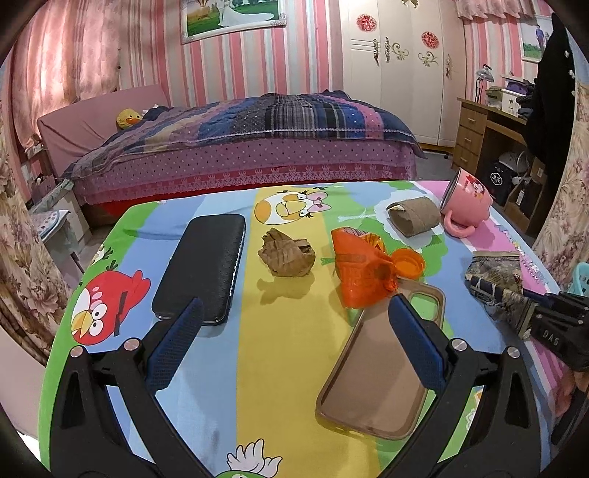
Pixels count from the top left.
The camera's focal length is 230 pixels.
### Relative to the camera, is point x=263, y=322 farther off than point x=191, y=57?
No

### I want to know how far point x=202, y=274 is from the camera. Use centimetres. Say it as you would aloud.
Twenty-two centimetres

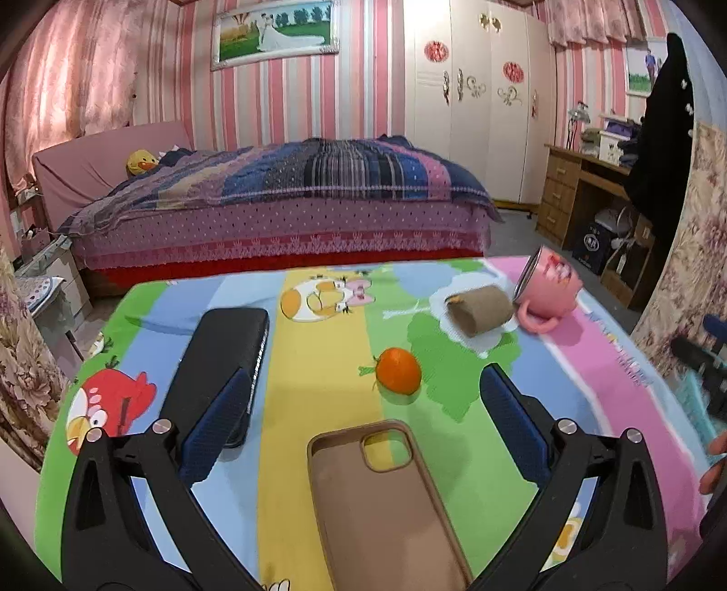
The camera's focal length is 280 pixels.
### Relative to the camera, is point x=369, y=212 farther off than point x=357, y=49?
No

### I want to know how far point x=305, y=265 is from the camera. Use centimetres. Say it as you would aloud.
One hundred five centimetres

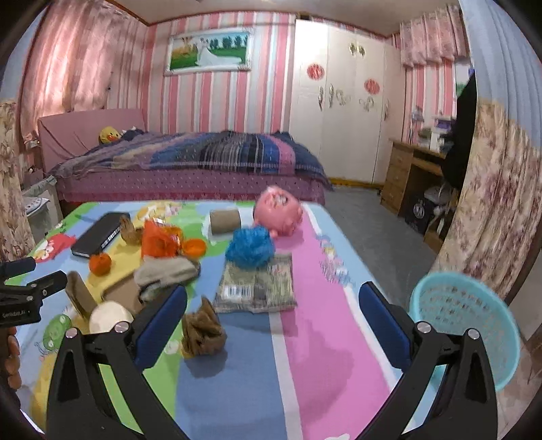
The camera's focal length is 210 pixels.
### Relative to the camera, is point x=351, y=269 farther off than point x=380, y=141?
No

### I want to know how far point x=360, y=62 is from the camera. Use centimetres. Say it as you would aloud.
One hundred eighty-six centimetres

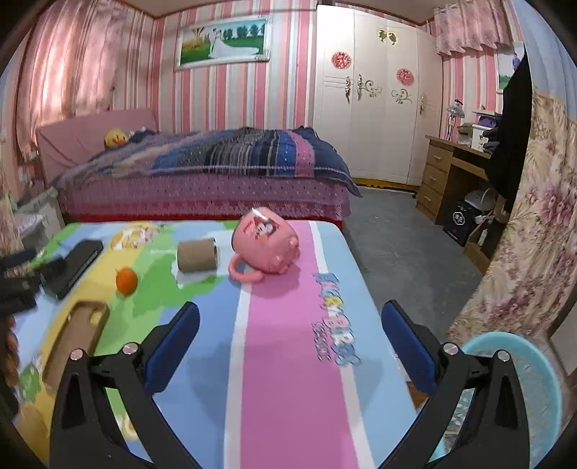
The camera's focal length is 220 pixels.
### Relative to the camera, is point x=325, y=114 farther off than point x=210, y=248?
Yes

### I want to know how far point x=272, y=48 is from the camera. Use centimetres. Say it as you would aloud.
Two hundred eight centimetres

